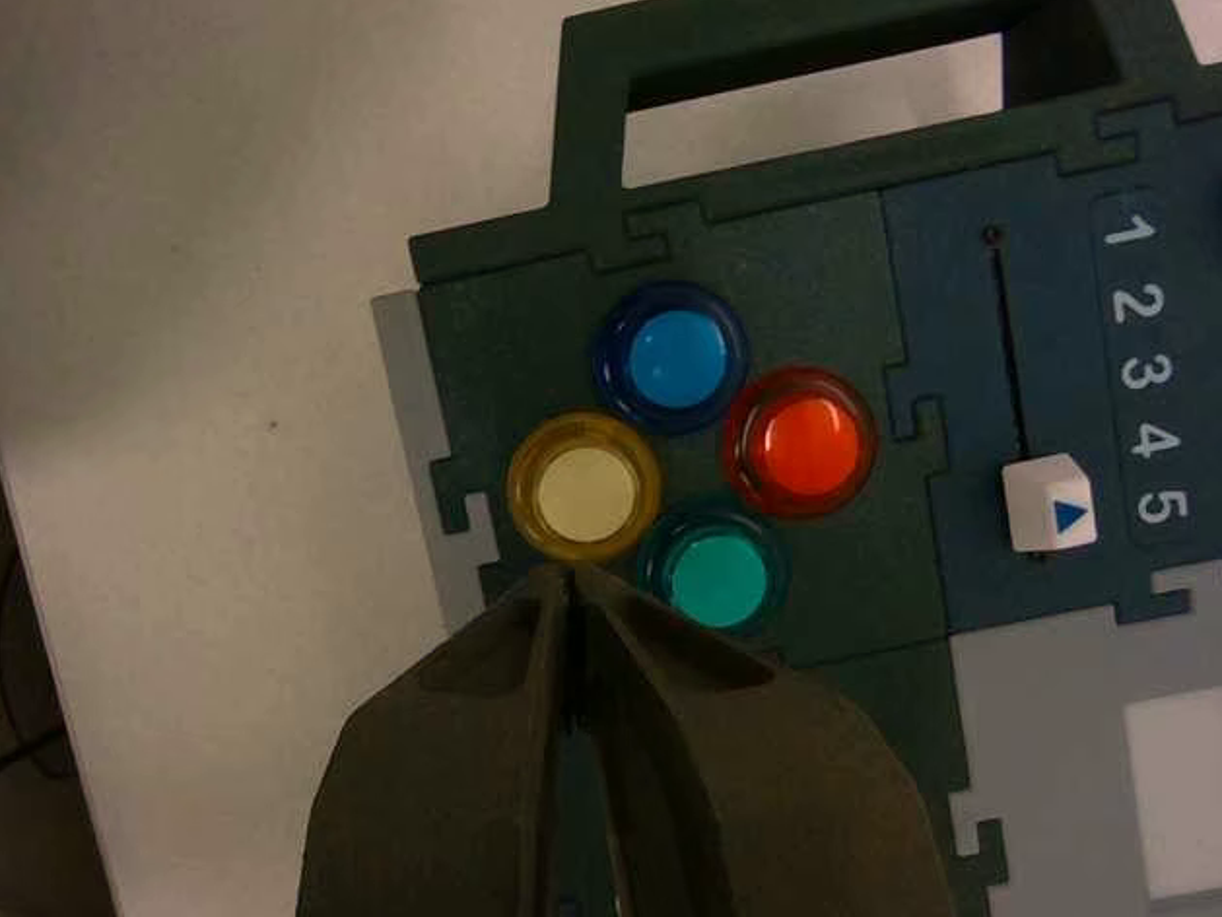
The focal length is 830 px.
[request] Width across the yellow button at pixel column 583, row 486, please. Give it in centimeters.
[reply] 3.3 centimeters
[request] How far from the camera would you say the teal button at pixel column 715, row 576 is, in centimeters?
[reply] 17.3 centimeters
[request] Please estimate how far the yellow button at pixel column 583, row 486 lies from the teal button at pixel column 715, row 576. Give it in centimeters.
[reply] 3.4 centimeters
